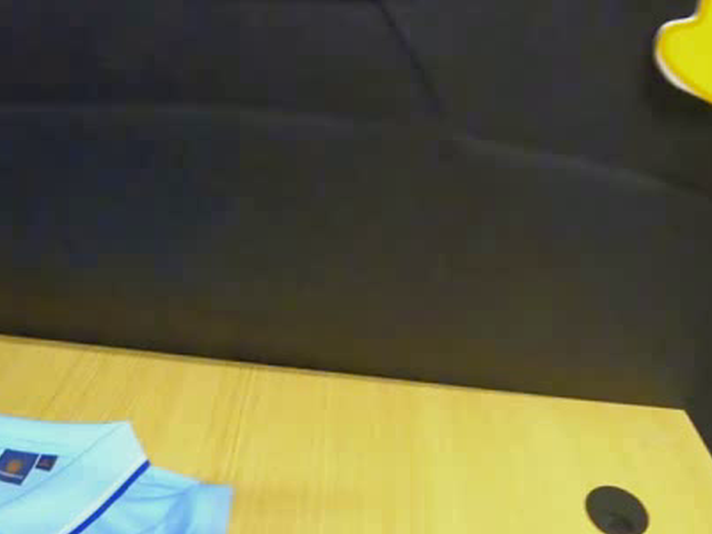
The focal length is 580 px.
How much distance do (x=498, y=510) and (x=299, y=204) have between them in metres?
0.264

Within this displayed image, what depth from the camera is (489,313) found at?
1.382 ft

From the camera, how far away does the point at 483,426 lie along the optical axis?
0.439m

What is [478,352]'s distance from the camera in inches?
17.78

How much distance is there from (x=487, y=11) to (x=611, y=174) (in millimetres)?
136

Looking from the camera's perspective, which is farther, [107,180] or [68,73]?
[107,180]

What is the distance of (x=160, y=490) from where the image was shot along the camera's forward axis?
1.038 ft

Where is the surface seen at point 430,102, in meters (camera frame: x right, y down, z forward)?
(0.048, -0.105, 0.312)

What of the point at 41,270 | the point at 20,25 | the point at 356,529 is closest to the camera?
the point at 20,25

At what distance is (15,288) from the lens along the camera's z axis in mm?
396

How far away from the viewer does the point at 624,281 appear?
0.395 meters

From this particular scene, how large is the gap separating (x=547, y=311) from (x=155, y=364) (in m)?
0.323

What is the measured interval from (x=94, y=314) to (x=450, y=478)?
31.3 cm

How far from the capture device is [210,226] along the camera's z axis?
363mm

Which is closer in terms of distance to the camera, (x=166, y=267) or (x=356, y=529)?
(x=356, y=529)

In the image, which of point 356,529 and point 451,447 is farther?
point 451,447

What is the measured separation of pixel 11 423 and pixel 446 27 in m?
0.413

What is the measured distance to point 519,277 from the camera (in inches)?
15.61

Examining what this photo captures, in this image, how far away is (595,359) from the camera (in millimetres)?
453

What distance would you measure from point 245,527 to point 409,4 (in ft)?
1.149

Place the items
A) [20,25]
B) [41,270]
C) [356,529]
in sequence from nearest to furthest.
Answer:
1. [20,25]
2. [356,529]
3. [41,270]

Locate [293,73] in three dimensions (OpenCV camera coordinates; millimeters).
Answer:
(-26, -119, 295)

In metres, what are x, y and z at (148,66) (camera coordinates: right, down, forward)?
(-0.102, -0.129, 0.282)
